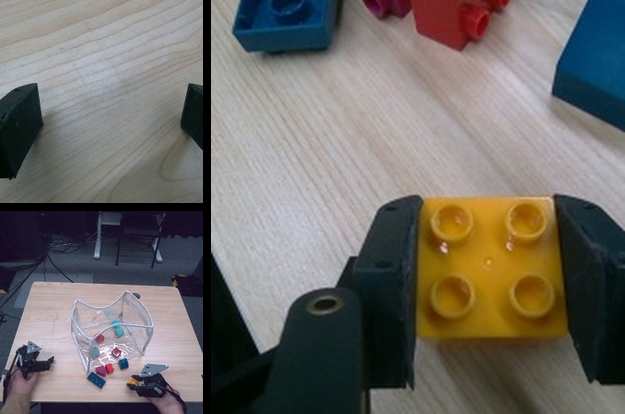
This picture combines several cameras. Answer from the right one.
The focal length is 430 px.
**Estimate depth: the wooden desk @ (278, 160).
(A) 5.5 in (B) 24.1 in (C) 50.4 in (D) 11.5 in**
A

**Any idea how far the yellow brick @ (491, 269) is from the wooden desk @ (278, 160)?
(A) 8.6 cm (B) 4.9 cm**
A

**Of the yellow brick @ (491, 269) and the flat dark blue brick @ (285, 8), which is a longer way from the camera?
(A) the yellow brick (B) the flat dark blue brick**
B

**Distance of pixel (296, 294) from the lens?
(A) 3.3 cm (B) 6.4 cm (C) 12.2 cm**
C

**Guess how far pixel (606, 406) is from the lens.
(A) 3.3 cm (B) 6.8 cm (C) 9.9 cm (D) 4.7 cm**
C

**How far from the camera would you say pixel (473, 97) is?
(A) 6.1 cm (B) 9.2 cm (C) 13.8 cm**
C

